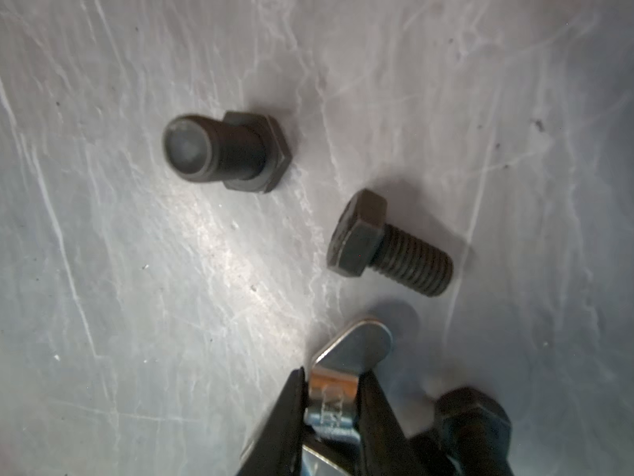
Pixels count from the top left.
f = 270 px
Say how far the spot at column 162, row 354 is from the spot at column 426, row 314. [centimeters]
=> 10.7 cm
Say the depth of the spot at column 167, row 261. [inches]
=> 4.2 in
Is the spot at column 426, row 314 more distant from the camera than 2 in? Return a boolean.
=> true
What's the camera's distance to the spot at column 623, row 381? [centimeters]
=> 8.0 cm
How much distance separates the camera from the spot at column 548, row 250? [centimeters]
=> 7.6 cm
